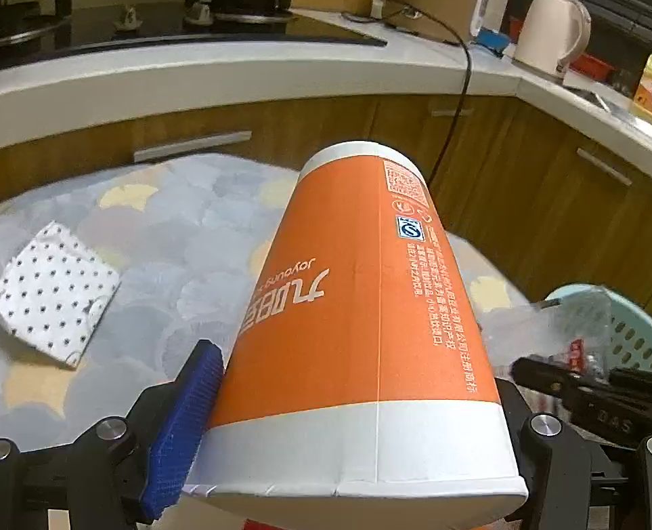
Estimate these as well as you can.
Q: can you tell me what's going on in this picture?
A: a black gripper with blue padding is holding an orange and white paper container over a patterned table in a kitchen.
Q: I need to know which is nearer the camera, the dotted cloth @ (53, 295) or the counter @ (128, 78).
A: the dotted cloth
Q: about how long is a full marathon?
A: about 42.2 kilometers
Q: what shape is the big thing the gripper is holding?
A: it's a tapered cylinder, narrower at the far end.
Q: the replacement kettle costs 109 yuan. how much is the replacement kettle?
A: 109 yuan
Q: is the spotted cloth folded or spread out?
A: it's folded up into a small square.
